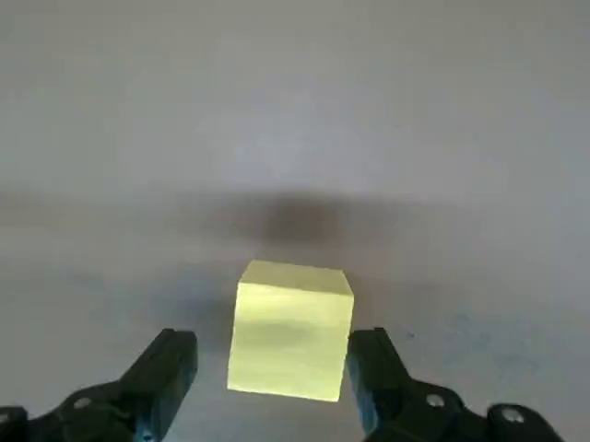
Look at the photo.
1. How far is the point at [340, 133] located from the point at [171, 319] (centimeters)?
Straight line: 17.3 centimeters.
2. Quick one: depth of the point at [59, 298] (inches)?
Somewhere near 9.7 inches.
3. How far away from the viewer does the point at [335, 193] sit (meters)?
0.240 meters from the camera.
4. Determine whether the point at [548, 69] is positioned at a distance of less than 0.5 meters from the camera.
Yes
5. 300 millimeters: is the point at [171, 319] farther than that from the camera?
No
